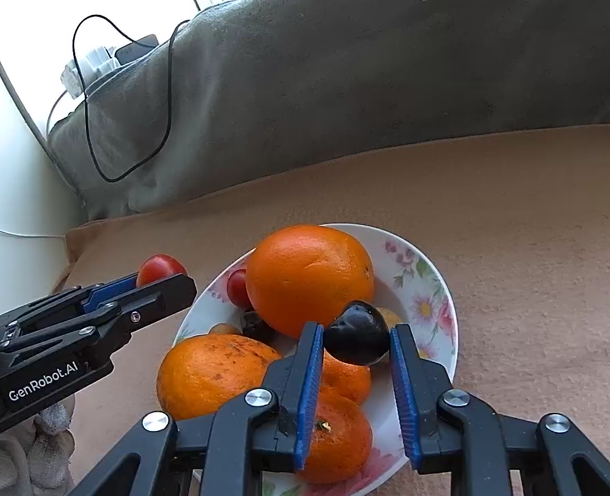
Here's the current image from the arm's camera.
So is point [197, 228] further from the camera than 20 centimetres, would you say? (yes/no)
Yes.

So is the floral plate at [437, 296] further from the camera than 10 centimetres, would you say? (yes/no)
Yes.

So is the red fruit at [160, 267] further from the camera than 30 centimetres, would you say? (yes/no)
No.

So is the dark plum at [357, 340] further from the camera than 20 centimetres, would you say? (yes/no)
No.

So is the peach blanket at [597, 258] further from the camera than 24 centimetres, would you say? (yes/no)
No.

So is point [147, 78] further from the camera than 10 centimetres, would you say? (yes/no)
Yes.

